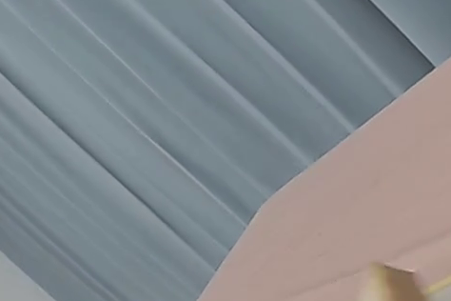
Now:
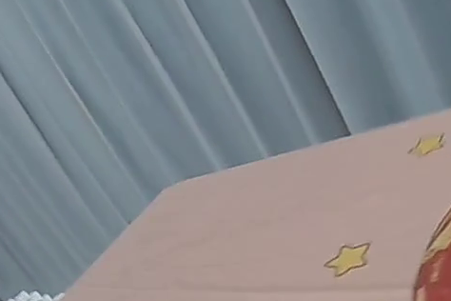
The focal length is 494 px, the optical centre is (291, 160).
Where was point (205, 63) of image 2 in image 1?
[285, 77]
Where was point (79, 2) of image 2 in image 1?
[143, 60]
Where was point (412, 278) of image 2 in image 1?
out of view
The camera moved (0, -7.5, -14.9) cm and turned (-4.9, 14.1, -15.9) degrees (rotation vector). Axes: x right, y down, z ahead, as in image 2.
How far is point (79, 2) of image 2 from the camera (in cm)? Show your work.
In image 1: (143, 60)
Lens distortion: too large to triangulate
Depth by eye ≈ 133.2 cm
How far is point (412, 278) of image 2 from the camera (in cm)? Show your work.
In image 1: out of view, so can't triangulate
Depth by eye ≈ 32.4 cm
